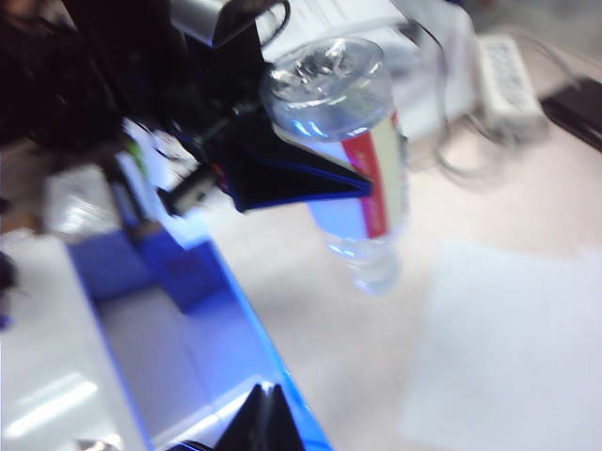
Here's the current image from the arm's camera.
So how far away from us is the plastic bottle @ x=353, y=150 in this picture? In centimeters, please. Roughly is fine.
In camera coordinates, the plastic bottle @ x=353, y=150 has a depth of 22 cm.
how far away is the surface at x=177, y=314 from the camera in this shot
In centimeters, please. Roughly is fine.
From the lens, the surface at x=177, y=314 is about 139 cm away.
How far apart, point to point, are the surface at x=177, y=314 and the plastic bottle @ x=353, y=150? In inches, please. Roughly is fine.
As the crow flies, the surface at x=177, y=314 to the plastic bottle @ x=353, y=150 is 51 in.
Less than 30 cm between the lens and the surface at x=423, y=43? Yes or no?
no
